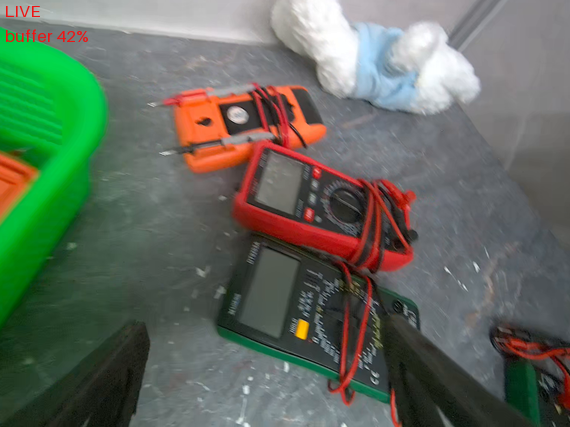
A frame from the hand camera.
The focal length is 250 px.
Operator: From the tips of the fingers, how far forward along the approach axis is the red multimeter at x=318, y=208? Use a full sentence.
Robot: The axial distance from the jaws to the red multimeter at x=318, y=208 is 13.5 cm.
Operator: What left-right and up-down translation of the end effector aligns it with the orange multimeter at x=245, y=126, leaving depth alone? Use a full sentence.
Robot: Lining up the fingers on the orange multimeter at x=245, y=126 means moving them 2.1 cm left and 2.6 cm up.
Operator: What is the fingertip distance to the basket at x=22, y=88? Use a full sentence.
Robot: The basket at x=22, y=88 is located 24.6 cm from the end effector's fingertips.
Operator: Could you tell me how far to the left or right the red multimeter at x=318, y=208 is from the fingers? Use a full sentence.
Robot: The side-to-side move that centers the gripper on the red multimeter at x=318, y=208 is 4.9 cm right.
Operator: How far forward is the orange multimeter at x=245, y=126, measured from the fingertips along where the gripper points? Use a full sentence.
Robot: To be level with the orange multimeter at x=245, y=126, the gripper must still advance 20.8 cm.
